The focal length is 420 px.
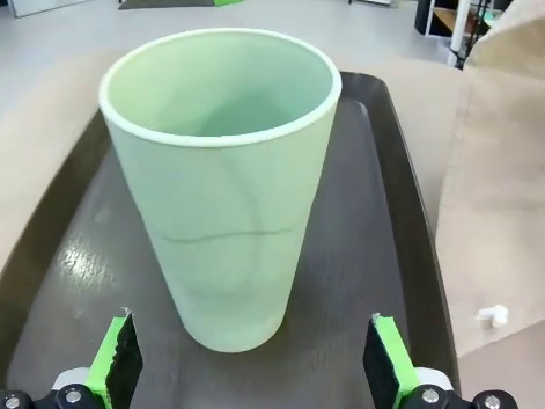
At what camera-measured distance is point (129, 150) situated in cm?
12.9

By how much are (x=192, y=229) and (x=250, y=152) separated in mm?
42

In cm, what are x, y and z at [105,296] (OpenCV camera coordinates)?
(-10.9, 6.0, 25.6)

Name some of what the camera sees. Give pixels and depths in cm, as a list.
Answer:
- cup (221, 177): 12.7 cm

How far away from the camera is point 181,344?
9.25 inches

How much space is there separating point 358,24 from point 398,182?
115.70 inches

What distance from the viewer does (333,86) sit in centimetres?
14.1

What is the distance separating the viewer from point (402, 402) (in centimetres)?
9.9

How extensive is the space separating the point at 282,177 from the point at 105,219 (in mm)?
213

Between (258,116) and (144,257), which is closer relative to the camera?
(258,116)

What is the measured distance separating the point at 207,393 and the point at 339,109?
302 millimetres

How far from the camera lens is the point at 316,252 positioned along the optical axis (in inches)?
11.28

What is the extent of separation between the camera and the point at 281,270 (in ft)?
0.608

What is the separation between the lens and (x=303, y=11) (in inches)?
121.37

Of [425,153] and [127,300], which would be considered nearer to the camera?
[127,300]

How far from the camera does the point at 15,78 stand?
2.372 meters

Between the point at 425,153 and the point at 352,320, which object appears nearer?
the point at 352,320

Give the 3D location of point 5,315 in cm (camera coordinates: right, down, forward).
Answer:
(-17.2, 7.3, 22.7)
